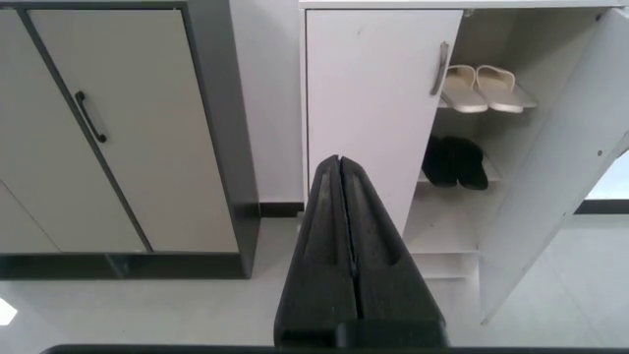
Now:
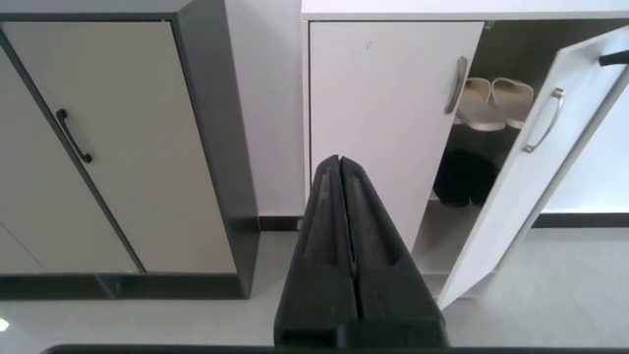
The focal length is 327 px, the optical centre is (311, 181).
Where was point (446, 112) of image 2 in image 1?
[431, 94]
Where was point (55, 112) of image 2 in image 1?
[74, 94]
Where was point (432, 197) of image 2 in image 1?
[421, 178]
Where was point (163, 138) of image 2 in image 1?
[172, 119]
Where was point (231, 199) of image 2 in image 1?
[234, 180]
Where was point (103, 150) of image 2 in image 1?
[117, 132]
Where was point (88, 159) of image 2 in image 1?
[103, 140]
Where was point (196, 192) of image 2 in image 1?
[201, 171]
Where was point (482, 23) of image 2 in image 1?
[461, 11]
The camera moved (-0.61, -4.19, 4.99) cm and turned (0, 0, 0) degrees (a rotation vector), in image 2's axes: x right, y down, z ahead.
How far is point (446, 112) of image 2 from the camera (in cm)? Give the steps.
Same point in image 1: (431, 94)
Lens distortion: small
Corrected for the turn = (431, 94) rotated by (0, 0, 0) degrees = (431, 94)
Disparity in y = 94 − 112 = -18 px
Pixels from centre = 94 − 181 = -87 px
Depth = (focal length × move down − pixels from centre × move ahead) ÷ disparity = (327 × (-4.19) − (-87) × 4.99) ÷ (-18) = (-1370.13 − (-434.13)) ÷ (-18) = -936 ÷ (-18) = 52.0 cm
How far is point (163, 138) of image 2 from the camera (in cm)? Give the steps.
Same point in image 1: (172, 119)
Lens distortion: small
Corrected for the turn = (172, 119) rotated by (0, 0, 0) degrees = (172, 119)
Disparity in y = 119 − 138 = -19 px
Pixels from centre = 119 − 181 = -62 px
Depth = (focal length × move down − pixels from centre × move ahead) ÷ disparity = (327 × (-4.19) − (-62) × 4.99) ÷ (-19) = (-1370.13 − (-309.38)) ÷ (-19) = -1060.75 ÷ (-19) = 55.8 cm
